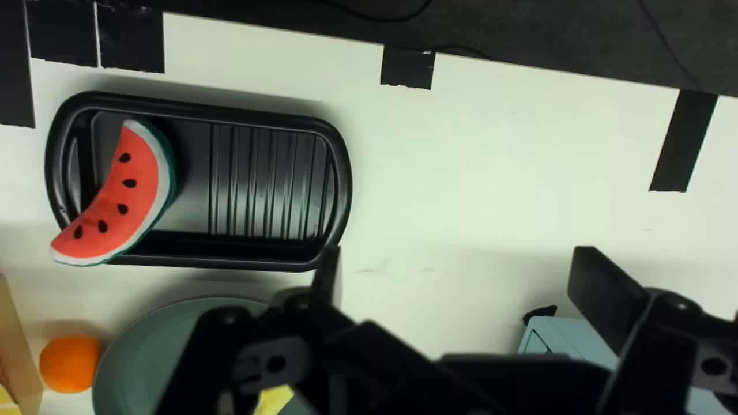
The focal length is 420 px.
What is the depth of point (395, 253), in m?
0.459
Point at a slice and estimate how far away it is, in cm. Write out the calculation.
Position in the image: (124, 199)
Edges: (85, 265), (163, 135)
Span in the image = √((163 − 85)² + (265 − 135)²) = 152 px
Actual span ≈ 12.4 cm
Distance from the camera = focal length × actual span / span in the image = 420 × 12.4 / 152 = 34.3 cm
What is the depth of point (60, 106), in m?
0.341
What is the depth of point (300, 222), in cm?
42.6
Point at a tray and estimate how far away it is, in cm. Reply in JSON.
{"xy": [266, 179], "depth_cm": 40.5}
